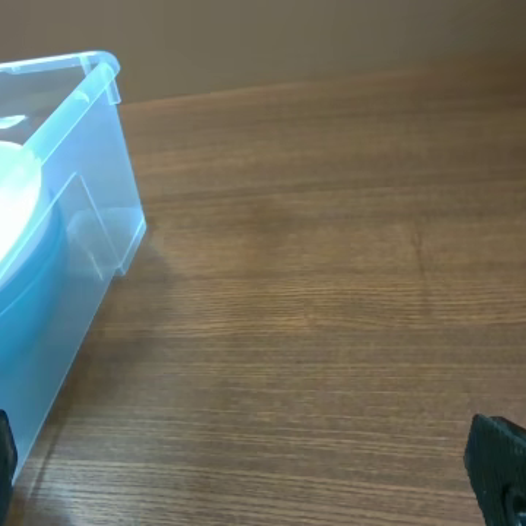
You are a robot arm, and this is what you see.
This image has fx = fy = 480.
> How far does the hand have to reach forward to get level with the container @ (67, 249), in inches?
7.6 in in the pointing direction.
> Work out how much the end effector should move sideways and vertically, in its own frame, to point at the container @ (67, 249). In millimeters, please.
The gripper should go 114 mm left and 42 mm down.
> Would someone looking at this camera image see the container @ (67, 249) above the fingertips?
Yes.
